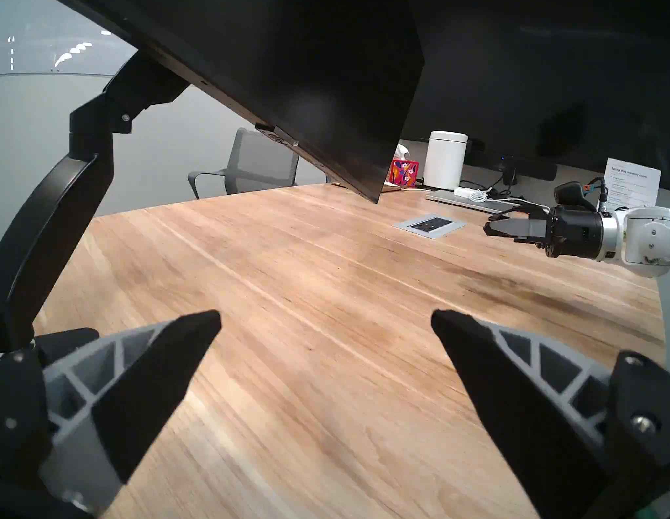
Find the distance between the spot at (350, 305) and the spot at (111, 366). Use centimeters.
39.1 centimeters
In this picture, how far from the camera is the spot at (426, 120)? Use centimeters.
155.5 centimeters
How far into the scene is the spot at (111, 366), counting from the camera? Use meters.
0.071 meters
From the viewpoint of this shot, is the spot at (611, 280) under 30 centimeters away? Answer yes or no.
no
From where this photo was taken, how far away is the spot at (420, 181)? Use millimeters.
1524 millimeters
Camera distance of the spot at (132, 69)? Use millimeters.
284 millimeters
